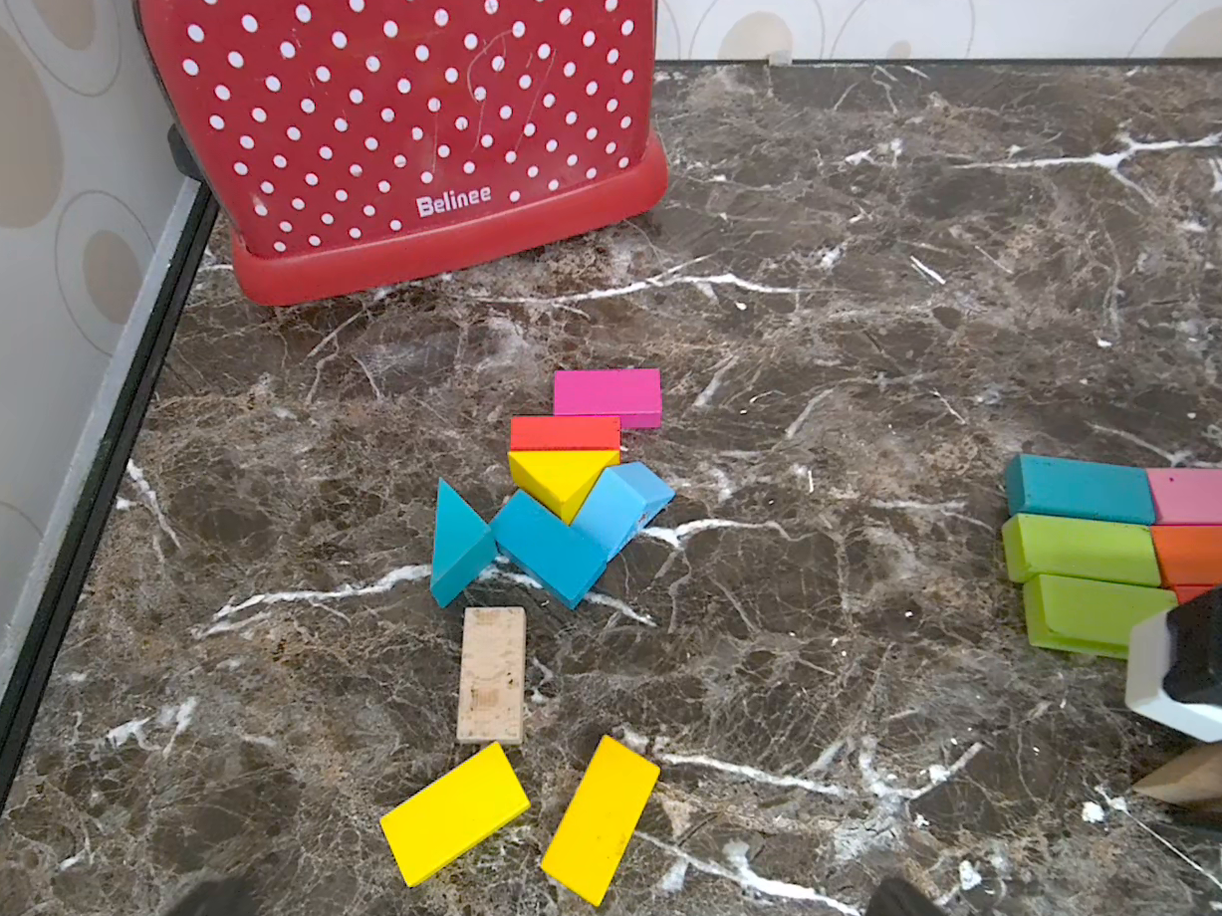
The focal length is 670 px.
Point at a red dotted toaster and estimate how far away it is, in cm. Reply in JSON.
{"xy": [409, 93], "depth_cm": 33.2}
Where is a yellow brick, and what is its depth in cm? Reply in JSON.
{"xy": [469, 801], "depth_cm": 29.4}
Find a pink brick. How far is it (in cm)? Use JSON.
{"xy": [589, 391], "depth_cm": 37.7}
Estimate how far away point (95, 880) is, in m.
0.30
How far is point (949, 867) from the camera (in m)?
0.29
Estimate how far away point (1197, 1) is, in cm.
48.5
